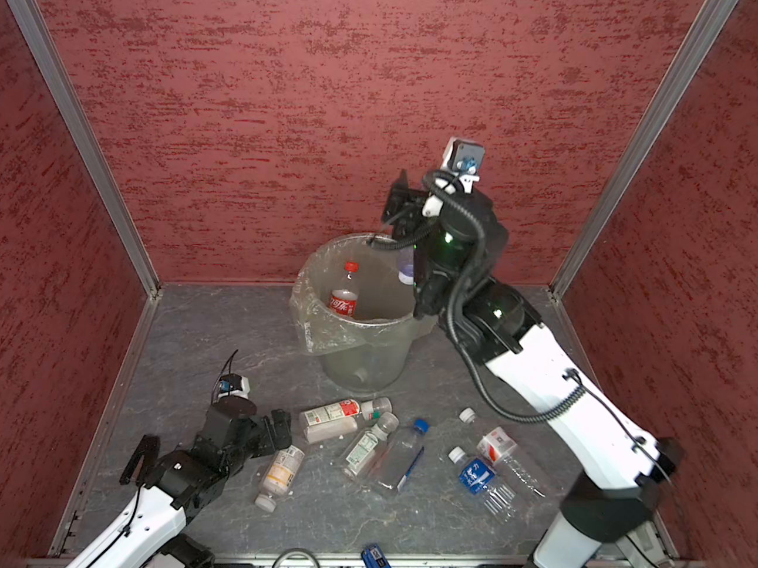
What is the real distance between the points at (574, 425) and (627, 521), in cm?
11.2
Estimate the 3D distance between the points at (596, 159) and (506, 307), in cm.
74.8
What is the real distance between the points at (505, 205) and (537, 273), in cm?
27.5
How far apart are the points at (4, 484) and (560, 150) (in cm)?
127.0
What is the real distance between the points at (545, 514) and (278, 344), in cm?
70.3
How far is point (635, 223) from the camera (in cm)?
96.4
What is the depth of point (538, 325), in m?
0.460
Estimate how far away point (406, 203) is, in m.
0.516
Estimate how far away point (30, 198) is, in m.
0.783
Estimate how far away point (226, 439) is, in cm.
59.8
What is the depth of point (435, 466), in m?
0.904
